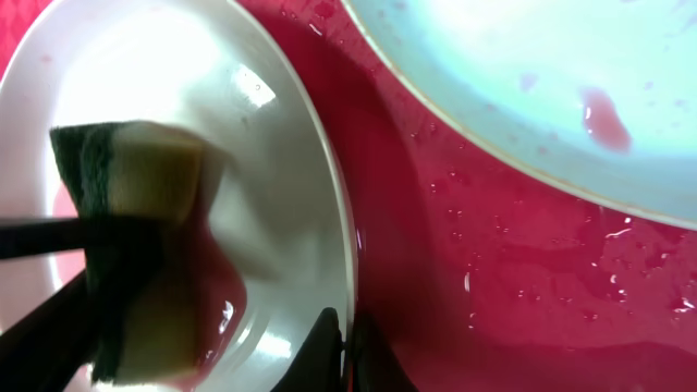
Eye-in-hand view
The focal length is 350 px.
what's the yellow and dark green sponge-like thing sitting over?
it's over the white plate, which has some red liquid on it.

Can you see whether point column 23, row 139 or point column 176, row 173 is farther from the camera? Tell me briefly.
Point column 23, row 139 is more distant.

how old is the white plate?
i can't tell the white plate's age from a photo.

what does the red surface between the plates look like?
it looks shiny and wet, with little droplets scattered over it.

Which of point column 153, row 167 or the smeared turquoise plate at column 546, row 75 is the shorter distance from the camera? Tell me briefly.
The smeared turquoise plate at column 546, row 75 is the nearer one.

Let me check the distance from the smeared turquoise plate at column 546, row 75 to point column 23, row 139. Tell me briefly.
Straight line: 20.0 cm.

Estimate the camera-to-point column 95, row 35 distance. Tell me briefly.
Maybe 13.5 cm.

